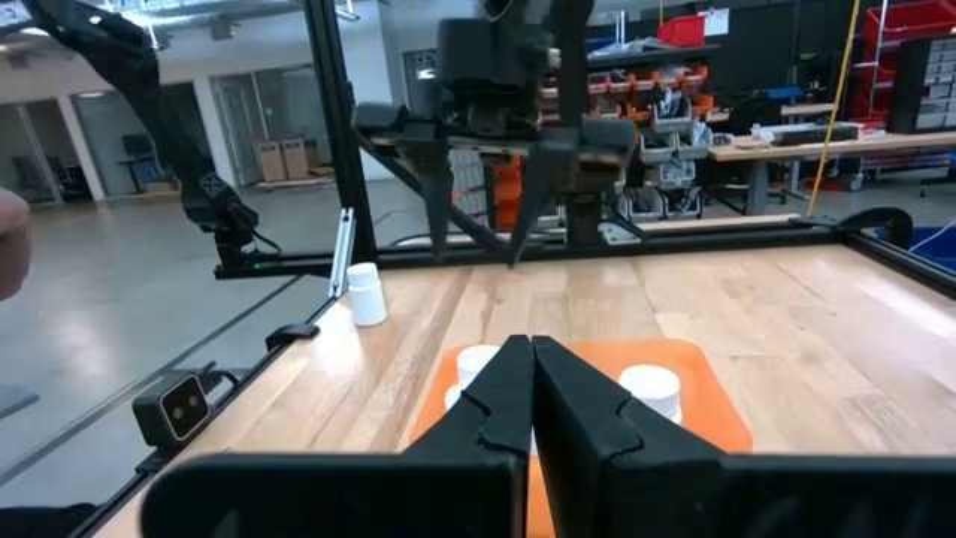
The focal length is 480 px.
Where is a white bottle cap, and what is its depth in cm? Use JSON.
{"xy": [652, 383], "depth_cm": 30.1}
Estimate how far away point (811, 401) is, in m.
0.375
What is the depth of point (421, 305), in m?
0.639
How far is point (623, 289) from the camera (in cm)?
62.0
